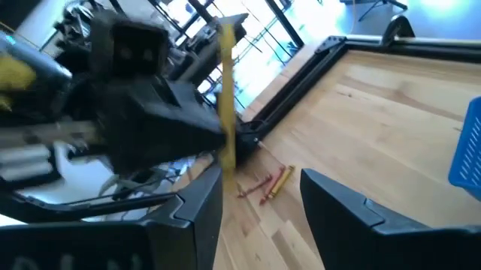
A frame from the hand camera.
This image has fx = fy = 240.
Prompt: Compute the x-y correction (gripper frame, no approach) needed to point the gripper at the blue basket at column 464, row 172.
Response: right 217 mm, then down 68 mm

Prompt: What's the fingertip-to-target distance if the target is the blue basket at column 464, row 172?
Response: about 259 mm

